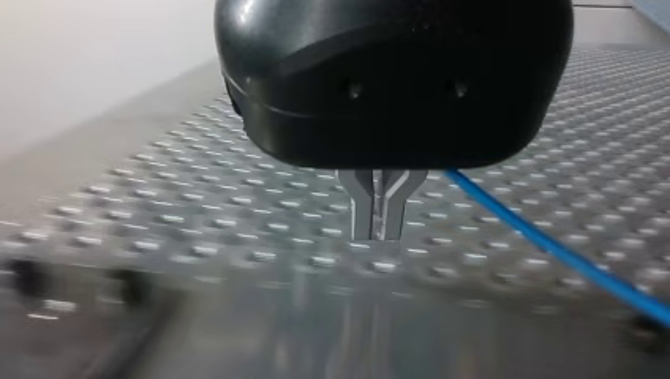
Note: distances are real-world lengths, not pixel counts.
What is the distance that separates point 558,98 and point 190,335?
1.160 feet

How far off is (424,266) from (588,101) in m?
0.29

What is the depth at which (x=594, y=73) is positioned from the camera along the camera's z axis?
19.05 inches

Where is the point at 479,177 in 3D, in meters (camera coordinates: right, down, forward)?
(0.066, -0.013, 0.230)

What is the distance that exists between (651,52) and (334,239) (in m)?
0.66

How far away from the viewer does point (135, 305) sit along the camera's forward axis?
0.13 metres

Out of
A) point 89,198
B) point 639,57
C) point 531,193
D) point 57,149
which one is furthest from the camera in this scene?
point 639,57

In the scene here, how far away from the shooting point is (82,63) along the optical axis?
1.04 m

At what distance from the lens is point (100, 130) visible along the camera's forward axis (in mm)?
274

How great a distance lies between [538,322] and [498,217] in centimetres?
6.1

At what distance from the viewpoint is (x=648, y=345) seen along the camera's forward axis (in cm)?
12.5

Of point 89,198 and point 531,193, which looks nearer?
point 89,198

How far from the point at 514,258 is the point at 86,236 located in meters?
0.15

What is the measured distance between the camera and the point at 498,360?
120 mm

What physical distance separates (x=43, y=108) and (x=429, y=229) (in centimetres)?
108.4

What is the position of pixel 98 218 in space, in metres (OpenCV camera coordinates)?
(-0.090, 0.005, 0.179)

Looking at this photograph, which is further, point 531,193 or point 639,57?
point 639,57

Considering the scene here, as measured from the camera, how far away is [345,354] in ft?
0.39

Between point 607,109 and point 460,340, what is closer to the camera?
point 460,340

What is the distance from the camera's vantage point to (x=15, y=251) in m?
0.16

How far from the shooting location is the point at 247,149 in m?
0.25

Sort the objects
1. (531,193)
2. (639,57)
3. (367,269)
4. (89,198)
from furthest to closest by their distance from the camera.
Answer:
(639,57)
(531,193)
(89,198)
(367,269)

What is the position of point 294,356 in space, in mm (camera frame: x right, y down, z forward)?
(-11, 37, 119)
